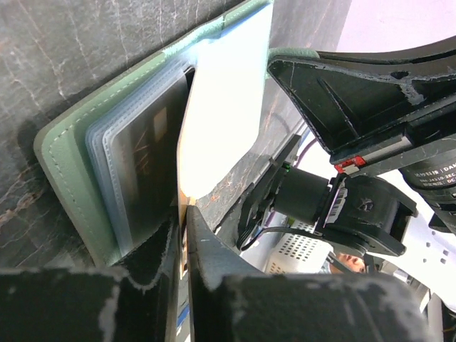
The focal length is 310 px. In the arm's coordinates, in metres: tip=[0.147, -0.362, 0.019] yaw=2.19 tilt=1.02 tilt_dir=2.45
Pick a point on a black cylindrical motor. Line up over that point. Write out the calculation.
Black cylindrical motor: pixel (443, 177)
Where the gripper would land: (159, 200)
Error right in the image ≈ 0.128 m
Error up in the image ≈ -0.018 m, after correcting for the viewing angle (in raw pixels, the point is above the landing spot)
Image right, in the arm's axes = (cos(yaw), sin(yaw)) = (cos(2.19), sin(2.19)) = (-0.580, 0.814)
Image up, in the arm's axes = (-sin(yaw), cos(yaw)) = (-0.814, -0.580)
Move = error right × image right + error up × image up = 0.128 × (-0.580, 0.814) + (-0.018) × (-0.814, -0.580) = (-0.060, 0.115) m
New position = tip + move = (0.147, -0.362) + (-0.060, 0.115) = (0.087, -0.247) m
Length of the move = √((-0.060)² + 0.115²) = 0.130 m
Lined up to begin with (within 0.02 m)? 0.130 ≥ 0.02, so no
